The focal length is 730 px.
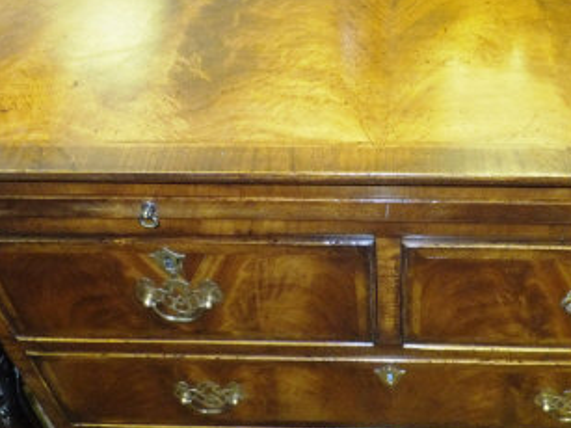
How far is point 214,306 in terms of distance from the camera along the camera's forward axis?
81 centimetres

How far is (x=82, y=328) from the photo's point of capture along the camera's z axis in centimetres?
87

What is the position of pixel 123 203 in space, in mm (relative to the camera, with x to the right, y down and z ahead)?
(-152, -9, 722)

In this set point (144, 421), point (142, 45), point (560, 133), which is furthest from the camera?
point (144, 421)

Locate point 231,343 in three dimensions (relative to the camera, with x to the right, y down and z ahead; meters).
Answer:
(-0.06, 0.15, 0.85)

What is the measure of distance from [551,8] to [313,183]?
37 centimetres

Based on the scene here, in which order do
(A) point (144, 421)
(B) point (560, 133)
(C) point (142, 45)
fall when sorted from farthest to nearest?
(A) point (144, 421)
(C) point (142, 45)
(B) point (560, 133)

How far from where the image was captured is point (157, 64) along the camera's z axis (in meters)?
0.79

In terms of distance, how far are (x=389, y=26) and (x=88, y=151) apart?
1.13 ft

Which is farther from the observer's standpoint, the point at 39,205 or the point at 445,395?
the point at 445,395

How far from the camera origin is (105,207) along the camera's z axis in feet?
2.39

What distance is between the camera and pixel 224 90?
0.75 m

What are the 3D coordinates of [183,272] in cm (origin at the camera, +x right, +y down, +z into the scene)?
(-11, 6, 78)

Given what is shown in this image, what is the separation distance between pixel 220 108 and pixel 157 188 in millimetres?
99

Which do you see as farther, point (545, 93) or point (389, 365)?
point (389, 365)

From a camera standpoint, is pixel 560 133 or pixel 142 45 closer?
pixel 560 133

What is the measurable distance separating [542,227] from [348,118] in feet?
0.70

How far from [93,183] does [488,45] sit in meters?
0.42

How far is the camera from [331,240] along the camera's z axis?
73 cm

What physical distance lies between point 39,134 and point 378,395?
1.60 feet

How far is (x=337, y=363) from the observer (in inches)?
33.6

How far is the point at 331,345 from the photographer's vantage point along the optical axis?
837mm

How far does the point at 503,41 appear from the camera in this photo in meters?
0.77
